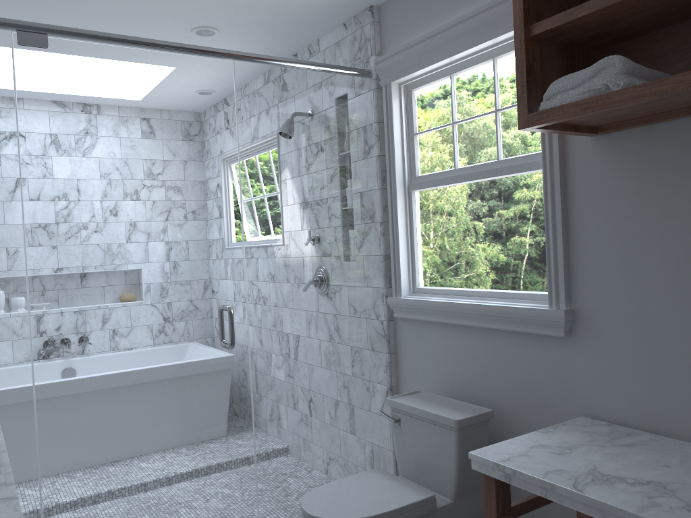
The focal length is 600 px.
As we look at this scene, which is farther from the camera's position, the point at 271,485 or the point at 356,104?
the point at 356,104

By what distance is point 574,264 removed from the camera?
6.77 ft

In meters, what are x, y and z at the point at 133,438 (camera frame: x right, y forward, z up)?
(-1.78, 5.02, -1.51)

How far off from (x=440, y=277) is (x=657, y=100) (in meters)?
13.2

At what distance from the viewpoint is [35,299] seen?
5.85 metres

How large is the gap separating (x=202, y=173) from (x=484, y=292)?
5.39 meters

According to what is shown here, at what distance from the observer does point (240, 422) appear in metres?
5.89

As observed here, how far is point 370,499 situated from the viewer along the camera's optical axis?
218 centimetres

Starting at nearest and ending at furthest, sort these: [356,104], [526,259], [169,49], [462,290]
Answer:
1. [169,49]
2. [462,290]
3. [356,104]
4. [526,259]

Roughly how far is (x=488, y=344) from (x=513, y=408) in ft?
0.86

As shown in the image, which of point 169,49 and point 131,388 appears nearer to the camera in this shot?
point 169,49

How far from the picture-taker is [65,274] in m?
6.06

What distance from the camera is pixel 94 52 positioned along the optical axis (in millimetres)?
6223

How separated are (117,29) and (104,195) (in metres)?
3.79

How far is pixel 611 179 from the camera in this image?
193 cm

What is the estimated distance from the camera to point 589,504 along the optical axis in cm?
143

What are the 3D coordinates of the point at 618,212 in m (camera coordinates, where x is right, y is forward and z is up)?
(0.87, 1.92, 0.15)

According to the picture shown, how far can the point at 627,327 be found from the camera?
191 cm

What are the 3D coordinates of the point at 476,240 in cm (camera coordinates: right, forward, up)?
(315, 1435, 44)

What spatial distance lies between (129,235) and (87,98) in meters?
1.72

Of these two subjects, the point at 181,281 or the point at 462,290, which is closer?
the point at 462,290

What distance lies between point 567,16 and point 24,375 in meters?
5.47

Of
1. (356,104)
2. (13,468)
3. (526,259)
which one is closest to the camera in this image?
(13,468)
